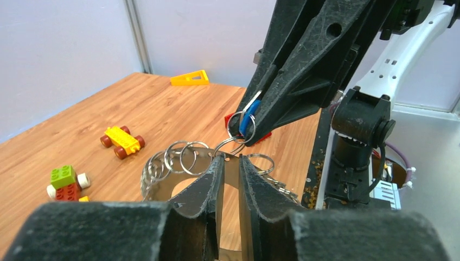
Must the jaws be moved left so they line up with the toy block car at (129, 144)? yes
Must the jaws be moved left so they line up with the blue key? no
